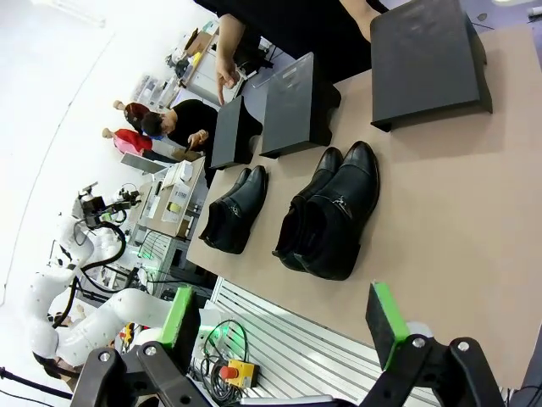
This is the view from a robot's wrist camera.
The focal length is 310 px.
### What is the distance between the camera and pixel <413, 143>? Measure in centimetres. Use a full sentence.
From the viewpoint of this photo, pixel <413, 143> is 50.2 cm away.

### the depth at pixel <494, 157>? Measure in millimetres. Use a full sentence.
Measured from the camera, pixel <494, 157> is 361 mm away.

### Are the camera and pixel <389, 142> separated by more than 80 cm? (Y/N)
N

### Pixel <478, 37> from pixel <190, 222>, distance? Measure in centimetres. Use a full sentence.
The direct distance between pixel <478, 37> and pixel <190, 222> works out to 206.9 cm.

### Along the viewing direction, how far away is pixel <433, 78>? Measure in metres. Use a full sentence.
Pixel <433, 78> sits 0.408 m from the camera.

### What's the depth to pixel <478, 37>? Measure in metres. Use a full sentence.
The depth of pixel <478, 37> is 0.392 m.

